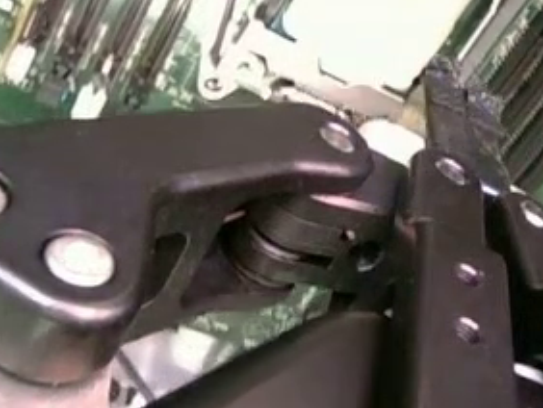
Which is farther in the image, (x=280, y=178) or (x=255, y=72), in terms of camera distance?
(x=255, y=72)

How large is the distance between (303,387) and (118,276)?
0.021 metres

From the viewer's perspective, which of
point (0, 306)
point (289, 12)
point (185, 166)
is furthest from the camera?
point (289, 12)

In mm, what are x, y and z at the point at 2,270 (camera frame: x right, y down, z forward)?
(-23, 6, 69)

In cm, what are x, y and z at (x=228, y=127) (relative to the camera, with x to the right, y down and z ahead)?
(-0.6, -1.0, 10.3)

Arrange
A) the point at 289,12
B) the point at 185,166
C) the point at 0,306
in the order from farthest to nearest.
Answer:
the point at 289,12, the point at 185,166, the point at 0,306

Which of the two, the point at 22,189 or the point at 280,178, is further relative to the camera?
the point at 280,178

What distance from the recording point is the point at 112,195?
0.083 m

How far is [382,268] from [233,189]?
2.4 centimetres

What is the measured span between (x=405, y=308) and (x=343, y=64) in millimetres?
144

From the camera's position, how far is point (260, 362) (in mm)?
78

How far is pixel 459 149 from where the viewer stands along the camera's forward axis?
13.1 centimetres

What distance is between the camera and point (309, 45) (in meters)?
0.215

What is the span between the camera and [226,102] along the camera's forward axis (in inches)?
9.24

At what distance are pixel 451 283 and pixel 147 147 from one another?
3.9cm

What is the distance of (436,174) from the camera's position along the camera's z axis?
0.115m

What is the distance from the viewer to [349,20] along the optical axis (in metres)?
0.210

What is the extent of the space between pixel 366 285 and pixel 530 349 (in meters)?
0.025

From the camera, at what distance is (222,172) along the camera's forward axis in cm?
9.5

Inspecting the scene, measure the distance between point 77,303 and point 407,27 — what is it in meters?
0.162

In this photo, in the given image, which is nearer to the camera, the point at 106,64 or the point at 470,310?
the point at 470,310

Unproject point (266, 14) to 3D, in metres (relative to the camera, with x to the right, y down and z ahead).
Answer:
(-0.001, -0.053, 0.214)

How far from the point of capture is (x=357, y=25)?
21.1 cm
